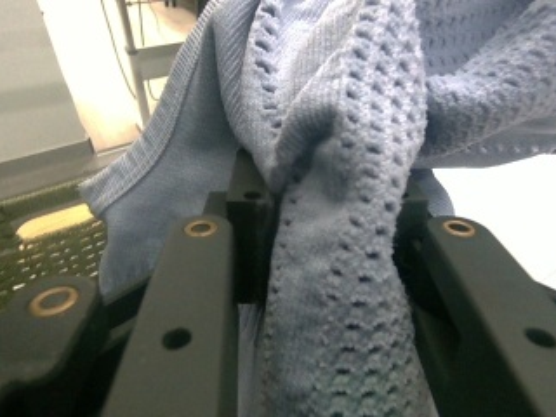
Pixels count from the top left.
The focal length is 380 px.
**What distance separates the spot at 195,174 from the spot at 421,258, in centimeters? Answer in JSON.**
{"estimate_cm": 7.6}

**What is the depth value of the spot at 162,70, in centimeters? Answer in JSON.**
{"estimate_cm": 169.8}

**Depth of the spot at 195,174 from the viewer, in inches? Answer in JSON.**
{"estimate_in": 4.9}

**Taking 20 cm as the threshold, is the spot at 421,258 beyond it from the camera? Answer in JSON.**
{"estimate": false}

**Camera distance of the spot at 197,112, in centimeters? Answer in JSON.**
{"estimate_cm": 11.5}

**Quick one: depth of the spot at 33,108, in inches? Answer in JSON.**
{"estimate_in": 55.6}

